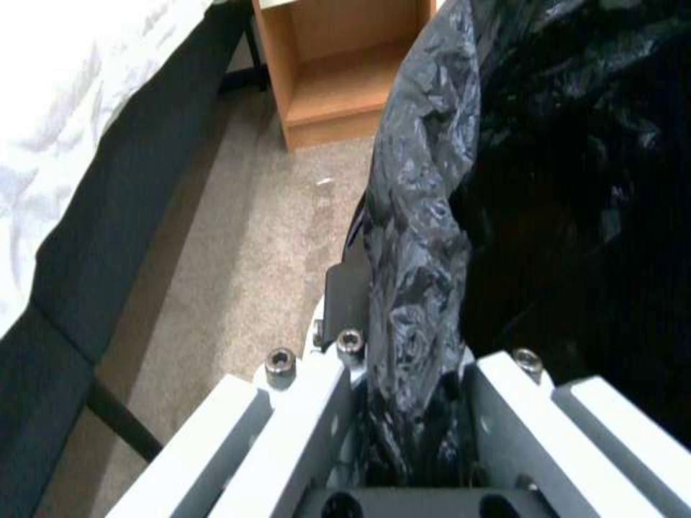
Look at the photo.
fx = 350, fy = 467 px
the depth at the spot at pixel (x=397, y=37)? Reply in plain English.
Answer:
Roughly 104.8 centimeters from the viewpoint.
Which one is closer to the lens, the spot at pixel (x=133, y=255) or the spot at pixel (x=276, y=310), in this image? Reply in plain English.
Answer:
Pretty sure it's the spot at pixel (x=133, y=255).
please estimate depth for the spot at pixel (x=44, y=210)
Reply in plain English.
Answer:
The camera is 29.8 centimeters from the spot at pixel (x=44, y=210).
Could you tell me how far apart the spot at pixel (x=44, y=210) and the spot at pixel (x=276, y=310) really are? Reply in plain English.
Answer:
Just about 39.8 centimeters.
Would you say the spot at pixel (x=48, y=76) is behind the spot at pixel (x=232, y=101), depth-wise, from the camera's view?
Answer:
no
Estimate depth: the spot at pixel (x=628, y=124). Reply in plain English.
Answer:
I'd estimate 17.5 centimeters.
